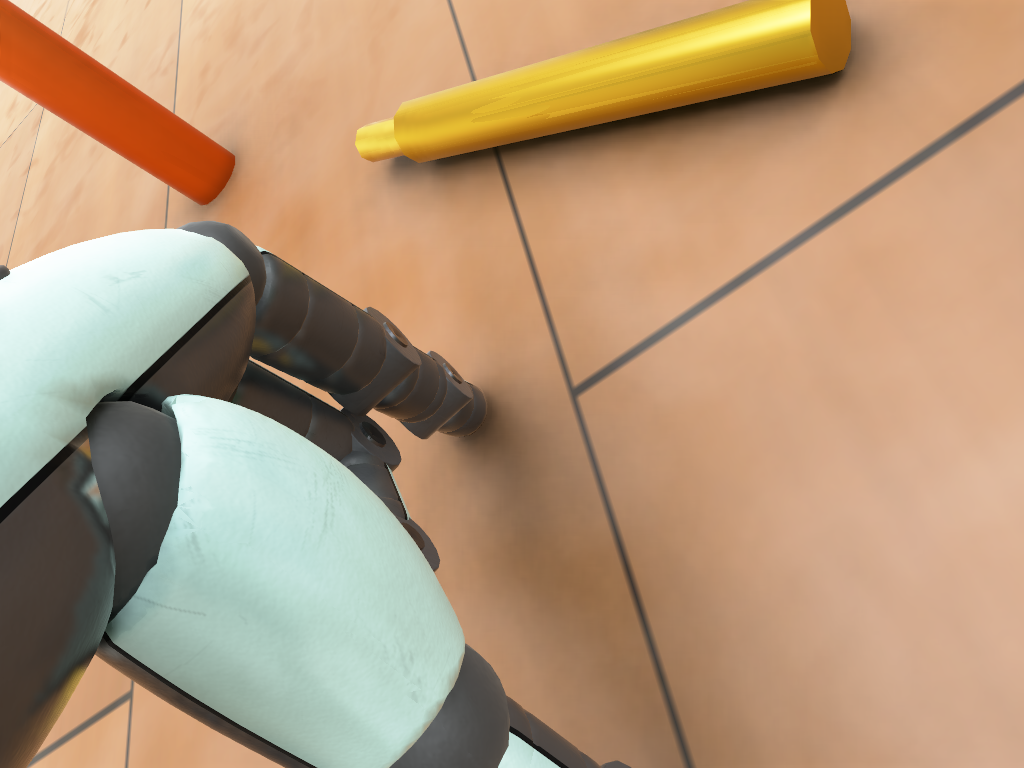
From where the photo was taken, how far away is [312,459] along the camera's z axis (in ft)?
0.272

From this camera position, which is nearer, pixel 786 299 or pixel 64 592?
pixel 64 592

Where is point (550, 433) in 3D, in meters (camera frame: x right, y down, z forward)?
(0.007, 0.009, 0.172)

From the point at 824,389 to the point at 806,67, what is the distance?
2.30 inches

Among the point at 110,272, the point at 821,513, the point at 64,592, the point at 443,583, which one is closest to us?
the point at 64,592

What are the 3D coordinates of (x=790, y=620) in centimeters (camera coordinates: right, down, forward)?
(3.9, 3.3, 12.8)

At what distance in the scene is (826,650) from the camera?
4.85 inches

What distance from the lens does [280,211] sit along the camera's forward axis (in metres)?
0.286

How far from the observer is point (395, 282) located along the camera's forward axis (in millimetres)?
228

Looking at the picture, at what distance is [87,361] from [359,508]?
2.6cm

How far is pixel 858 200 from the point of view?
150mm

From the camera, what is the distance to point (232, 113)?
348mm

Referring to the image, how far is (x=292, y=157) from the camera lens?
297 mm

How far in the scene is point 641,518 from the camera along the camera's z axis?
151 millimetres

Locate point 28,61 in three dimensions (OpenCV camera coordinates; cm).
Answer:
(-14.5, -9.7, 27.7)

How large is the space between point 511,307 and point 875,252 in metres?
0.077

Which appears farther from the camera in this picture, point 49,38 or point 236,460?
point 49,38

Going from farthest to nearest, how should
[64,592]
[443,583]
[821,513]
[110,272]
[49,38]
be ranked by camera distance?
[49,38], [443,583], [821,513], [110,272], [64,592]

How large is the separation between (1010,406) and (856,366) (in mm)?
22

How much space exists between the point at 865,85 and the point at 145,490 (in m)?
0.137

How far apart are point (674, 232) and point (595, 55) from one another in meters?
0.042

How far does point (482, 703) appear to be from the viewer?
0.301 ft

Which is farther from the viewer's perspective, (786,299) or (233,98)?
(233,98)
